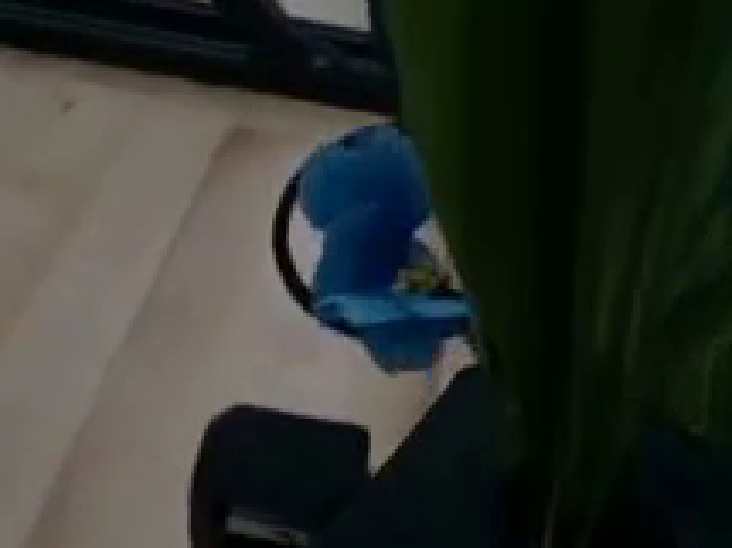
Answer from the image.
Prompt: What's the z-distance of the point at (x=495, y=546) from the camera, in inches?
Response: 2.7 inches

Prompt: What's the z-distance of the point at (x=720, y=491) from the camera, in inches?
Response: 3.0 inches

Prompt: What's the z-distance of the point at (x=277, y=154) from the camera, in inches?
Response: 24.1 inches

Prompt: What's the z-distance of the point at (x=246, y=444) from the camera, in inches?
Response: 10.3 inches

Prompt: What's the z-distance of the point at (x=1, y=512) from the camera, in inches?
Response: 15.8 inches

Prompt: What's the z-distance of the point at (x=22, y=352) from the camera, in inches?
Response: 18.4 inches

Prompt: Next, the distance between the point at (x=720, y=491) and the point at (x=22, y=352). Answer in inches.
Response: 16.7 inches

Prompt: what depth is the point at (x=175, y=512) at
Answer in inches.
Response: 16.1 inches

